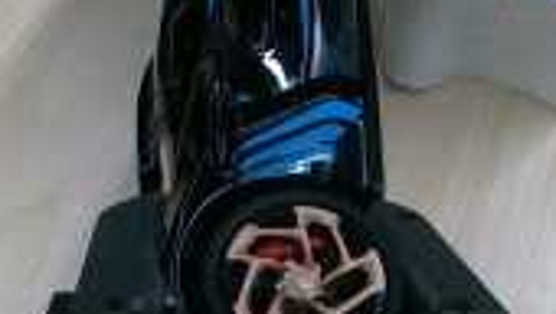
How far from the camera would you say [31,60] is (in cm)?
17.9

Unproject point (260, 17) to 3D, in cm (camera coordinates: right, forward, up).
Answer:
(-0.3, 10.7, 2.0)

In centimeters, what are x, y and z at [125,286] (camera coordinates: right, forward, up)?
(-1.7, 7.5, -1.4)

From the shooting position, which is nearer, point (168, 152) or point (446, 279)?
point (446, 279)

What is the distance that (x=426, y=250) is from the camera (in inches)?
3.29

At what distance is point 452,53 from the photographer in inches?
6.68

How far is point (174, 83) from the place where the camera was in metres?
0.12

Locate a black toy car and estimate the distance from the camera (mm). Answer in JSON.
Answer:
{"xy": [269, 109], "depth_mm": 100}

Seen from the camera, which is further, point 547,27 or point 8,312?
point 547,27

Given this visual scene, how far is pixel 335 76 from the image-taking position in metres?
0.10

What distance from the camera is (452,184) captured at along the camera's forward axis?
16.0cm

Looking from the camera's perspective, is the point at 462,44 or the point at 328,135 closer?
the point at 328,135

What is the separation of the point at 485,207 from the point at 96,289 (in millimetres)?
104

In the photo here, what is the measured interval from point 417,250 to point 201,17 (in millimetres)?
52

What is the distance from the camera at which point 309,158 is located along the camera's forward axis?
9.6 cm

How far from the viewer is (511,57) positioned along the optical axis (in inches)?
6.67

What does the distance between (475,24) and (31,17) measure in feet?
0.37

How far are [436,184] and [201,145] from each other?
0.249 ft
